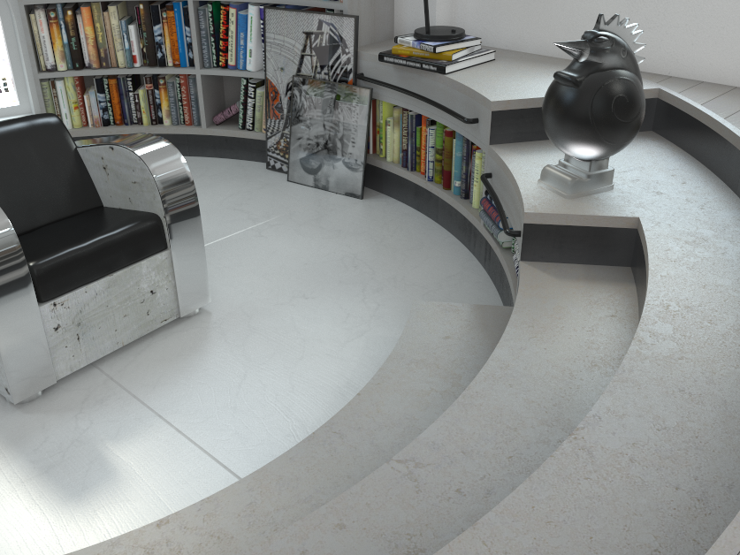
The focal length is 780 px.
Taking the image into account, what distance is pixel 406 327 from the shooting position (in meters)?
2.55

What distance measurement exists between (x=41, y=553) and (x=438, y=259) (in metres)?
1.97

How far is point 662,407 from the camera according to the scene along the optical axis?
63.6 inches

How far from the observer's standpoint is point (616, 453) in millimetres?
1493

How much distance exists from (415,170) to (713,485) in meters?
2.58

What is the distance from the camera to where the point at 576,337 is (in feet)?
7.12

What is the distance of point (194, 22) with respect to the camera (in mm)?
4185

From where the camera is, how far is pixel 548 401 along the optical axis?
1917mm

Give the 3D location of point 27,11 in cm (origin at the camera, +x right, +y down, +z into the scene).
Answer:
(-187, -145, 421)

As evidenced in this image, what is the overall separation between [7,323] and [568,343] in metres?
1.63

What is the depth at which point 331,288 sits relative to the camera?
3139mm

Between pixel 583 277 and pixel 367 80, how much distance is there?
1.72m

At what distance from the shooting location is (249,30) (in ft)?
13.5

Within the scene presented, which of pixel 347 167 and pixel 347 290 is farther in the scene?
pixel 347 167

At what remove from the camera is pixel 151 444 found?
7.55 ft

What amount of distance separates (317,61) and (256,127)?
635mm

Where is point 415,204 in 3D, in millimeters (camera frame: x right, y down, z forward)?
(223, -354, 3819)

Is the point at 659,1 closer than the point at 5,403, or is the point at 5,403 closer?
the point at 5,403

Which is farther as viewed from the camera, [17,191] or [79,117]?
[79,117]

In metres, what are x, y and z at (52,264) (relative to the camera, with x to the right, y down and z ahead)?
(-0.99, -0.04, 2.41)

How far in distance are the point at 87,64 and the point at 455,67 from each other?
7.18 feet

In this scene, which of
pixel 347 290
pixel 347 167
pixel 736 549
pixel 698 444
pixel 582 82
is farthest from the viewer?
pixel 347 167

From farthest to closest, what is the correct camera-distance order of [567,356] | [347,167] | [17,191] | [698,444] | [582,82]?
[347,167] → [17,191] → [582,82] → [567,356] → [698,444]
